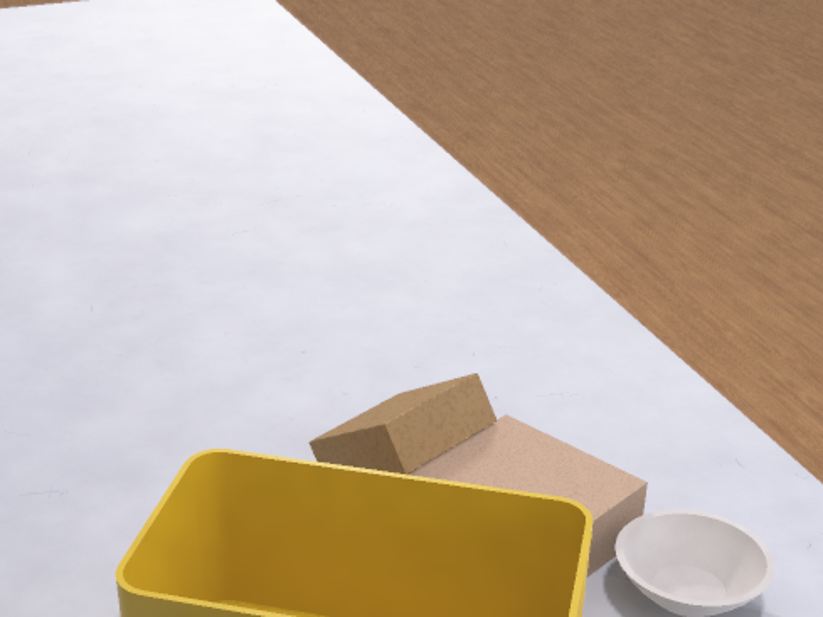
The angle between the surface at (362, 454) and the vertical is 0 degrees.
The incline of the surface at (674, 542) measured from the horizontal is 49 degrees.
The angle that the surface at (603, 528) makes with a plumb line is 0 degrees.
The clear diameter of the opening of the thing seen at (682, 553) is 7.2 cm.
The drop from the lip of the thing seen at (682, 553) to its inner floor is 2.2 cm.
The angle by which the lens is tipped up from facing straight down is 62 degrees.
